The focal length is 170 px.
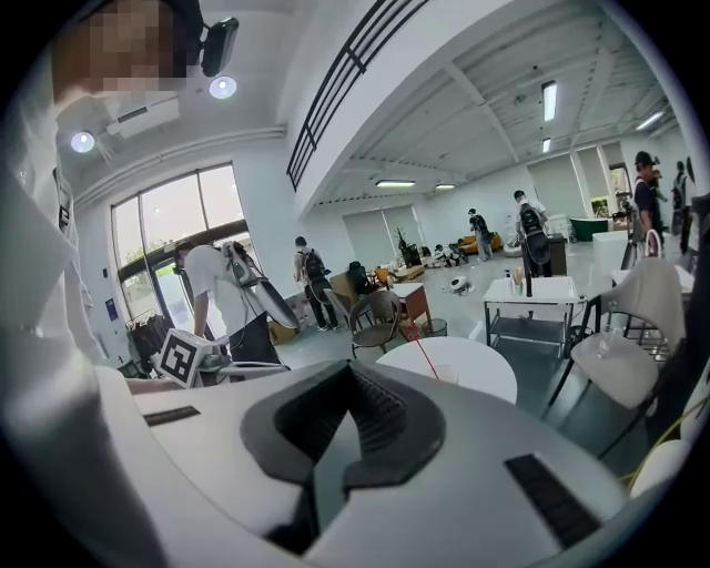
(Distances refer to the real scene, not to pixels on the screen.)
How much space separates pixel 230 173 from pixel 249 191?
0.91 m

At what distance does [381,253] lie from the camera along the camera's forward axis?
5.41 m

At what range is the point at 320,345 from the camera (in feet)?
8.55

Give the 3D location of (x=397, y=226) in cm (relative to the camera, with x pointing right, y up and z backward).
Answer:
(154.8, 186.2, -573.8)

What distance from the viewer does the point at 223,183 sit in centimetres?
329.4

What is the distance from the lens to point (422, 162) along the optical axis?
3195mm

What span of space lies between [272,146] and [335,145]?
3.27 m

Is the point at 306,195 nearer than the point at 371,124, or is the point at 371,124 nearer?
the point at 371,124

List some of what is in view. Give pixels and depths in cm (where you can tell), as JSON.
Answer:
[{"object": "cup", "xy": [447, 376], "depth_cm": 36.4}, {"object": "star stick", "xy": [429, 363]}]

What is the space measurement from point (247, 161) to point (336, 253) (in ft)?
11.35

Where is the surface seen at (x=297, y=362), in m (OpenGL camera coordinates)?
(-0.836, -1.235, -2.260)

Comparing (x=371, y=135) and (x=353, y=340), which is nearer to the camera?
(x=353, y=340)

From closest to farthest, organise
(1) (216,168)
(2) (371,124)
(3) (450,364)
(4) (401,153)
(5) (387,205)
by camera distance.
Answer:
(3) (450,364) < (2) (371,124) < (4) (401,153) < (1) (216,168) < (5) (387,205)

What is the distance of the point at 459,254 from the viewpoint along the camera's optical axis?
16.203ft

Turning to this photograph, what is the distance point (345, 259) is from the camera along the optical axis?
4614 millimetres

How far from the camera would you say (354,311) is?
1.68m

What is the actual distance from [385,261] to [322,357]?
156.03 inches

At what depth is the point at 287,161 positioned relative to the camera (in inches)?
152.05
